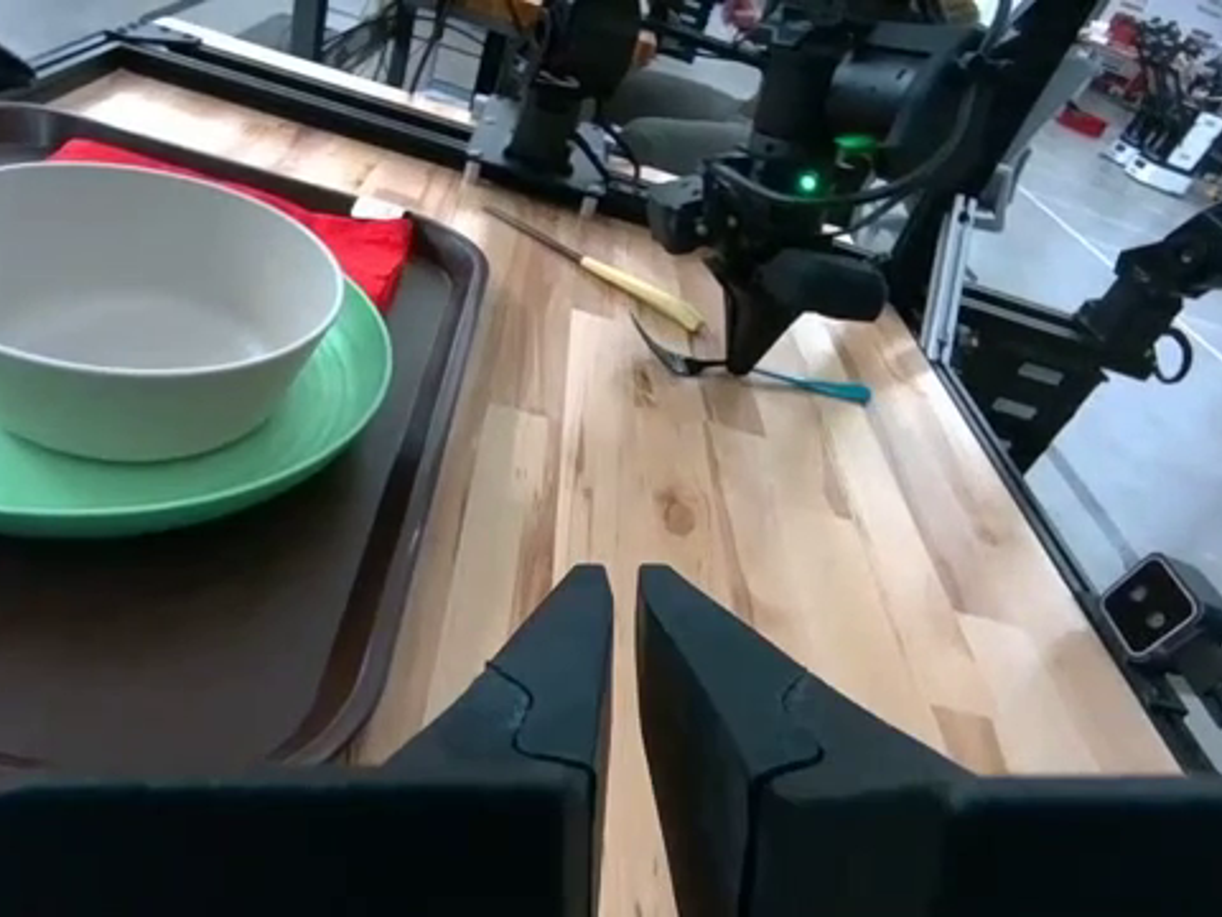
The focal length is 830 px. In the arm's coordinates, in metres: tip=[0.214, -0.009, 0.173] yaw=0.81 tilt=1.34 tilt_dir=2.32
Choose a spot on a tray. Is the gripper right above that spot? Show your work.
Tray: at (403, 485)
Where the gripper would land: below the picture
Offset right in the picture ~ -0.040 m
Offset up in the picture ~ 0.228 m
Picture right, in the arm's axes = (cos(yaw), sin(yaw)) = (cos(0.81), sin(0.81)) = (0.689, 0.724)
Picture up, in the arm's axes = (-sin(yaw), cos(yaw)) = (-0.724, 0.689)
Move = offset right * picture right + offset up * picture up = -0.040 * (0.689, 0.724) + 0.228 * (-0.724, 0.689) = (-0.193, 0.128) m
Goal = tip + move = (0.214, -0.009) + (-0.193, 0.128) = (0.021, 0.119) m
Length of the move = sqrt((-0.193)**2 + 0.128**2) = 0.232 m
Lined up (within 0.02 m)? 0.232 >= 0.02, so no
